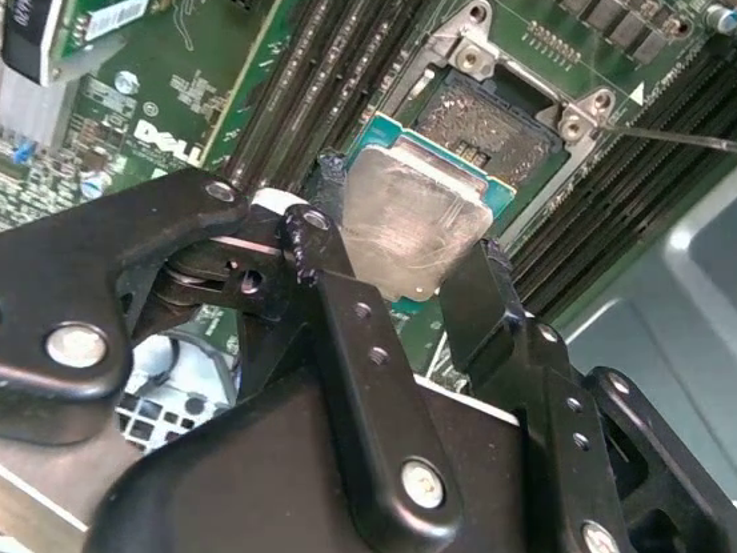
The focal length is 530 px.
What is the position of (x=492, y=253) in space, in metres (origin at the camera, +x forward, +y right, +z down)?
(0.145, 0.034, -0.006)

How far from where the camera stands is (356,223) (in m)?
0.145

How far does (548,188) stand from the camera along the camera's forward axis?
8.07 inches

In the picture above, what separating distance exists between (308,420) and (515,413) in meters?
0.044

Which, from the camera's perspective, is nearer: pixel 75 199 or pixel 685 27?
pixel 685 27

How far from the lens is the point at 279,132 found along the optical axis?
19.1 centimetres

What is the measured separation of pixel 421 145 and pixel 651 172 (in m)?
0.117

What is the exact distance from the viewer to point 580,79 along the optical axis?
18.2 cm

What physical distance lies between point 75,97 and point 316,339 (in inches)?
6.32

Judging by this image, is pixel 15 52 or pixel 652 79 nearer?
pixel 15 52

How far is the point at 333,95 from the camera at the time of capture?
0.184 m

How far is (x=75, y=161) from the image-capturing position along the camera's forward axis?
0.666 feet

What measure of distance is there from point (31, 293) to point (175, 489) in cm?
2.9

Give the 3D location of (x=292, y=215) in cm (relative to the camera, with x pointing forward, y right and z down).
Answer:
(11.1, -1.6, -1.3)

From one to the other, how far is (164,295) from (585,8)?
15.6 cm

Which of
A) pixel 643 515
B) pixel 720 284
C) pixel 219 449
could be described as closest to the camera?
pixel 219 449

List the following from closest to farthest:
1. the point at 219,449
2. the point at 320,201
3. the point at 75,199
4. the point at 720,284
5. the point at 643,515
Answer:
the point at 219,449 < the point at 643,515 < the point at 320,201 < the point at 720,284 < the point at 75,199

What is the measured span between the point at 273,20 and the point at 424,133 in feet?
0.225

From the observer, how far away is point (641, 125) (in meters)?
0.190

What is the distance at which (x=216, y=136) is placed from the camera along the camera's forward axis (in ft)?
0.533

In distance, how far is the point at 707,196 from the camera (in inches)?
8.20

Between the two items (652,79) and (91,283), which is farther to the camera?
(652,79)

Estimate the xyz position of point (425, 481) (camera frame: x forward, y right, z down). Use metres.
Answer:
(0.063, 0.007, 0.024)
